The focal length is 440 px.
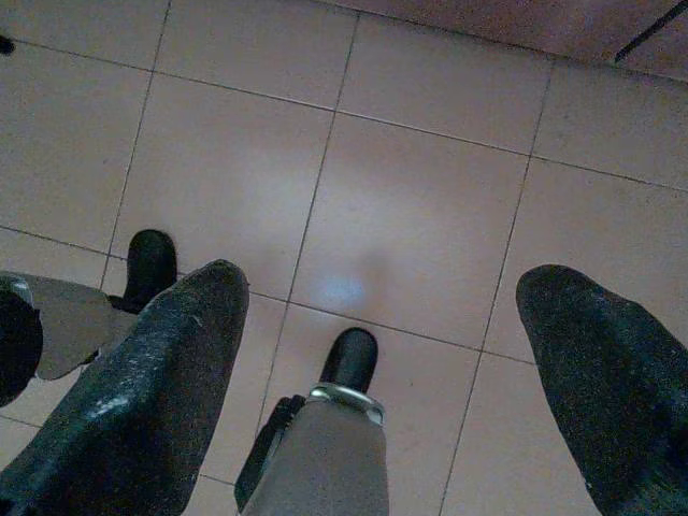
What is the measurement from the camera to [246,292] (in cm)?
10.2

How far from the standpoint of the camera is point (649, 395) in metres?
0.061

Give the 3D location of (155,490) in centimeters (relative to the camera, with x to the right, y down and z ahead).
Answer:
(-2.7, 3.5, 6.1)

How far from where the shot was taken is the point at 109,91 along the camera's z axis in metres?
0.674

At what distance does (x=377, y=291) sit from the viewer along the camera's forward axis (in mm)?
652

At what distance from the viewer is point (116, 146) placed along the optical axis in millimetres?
675

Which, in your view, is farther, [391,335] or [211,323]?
[391,335]

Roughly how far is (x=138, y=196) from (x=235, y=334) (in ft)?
2.167

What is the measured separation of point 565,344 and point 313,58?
64.7cm

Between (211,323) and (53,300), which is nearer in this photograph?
(211,323)

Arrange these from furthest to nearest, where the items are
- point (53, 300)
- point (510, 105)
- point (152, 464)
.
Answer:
point (510, 105), point (53, 300), point (152, 464)

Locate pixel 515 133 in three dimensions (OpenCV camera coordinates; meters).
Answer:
(0.249, -0.170, 0.626)

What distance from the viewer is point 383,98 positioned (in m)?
0.635

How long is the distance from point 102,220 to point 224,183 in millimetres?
205

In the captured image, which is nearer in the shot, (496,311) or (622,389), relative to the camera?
(622,389)

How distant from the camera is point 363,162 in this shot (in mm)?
642

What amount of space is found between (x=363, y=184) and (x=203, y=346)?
1.919 ft

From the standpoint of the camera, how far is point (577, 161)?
2.042 feet

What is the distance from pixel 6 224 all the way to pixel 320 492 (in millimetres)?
733

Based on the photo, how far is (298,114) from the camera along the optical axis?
0.651 meters

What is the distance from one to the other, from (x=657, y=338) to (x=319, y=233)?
592 mm

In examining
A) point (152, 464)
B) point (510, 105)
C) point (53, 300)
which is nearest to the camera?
point (152, 464)

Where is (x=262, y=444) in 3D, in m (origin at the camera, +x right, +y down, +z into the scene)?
(-0.057, 0.134, 0.296)
